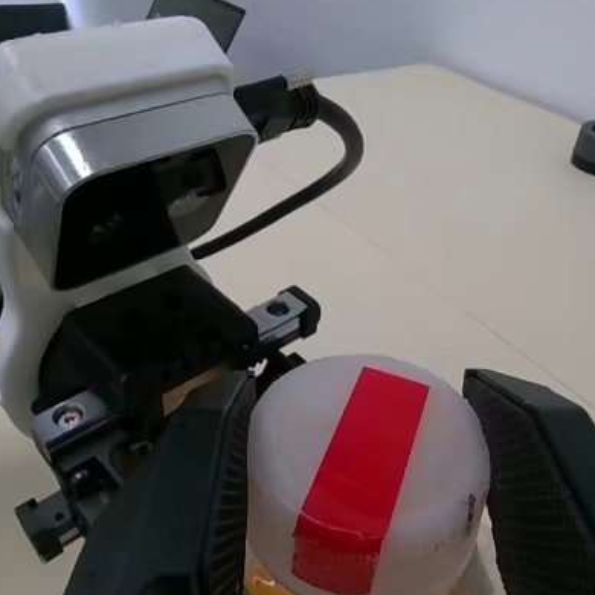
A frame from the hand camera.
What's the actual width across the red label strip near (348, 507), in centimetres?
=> Approximately 1.1 centimetres.
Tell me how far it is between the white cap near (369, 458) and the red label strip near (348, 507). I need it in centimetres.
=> 0.9 centimetres
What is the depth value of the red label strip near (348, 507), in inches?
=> 3.2 inches, roughly.
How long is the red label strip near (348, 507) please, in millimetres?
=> I'd guess 34 millimetres.
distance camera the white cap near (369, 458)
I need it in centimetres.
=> It's 8.7 centimetres away.
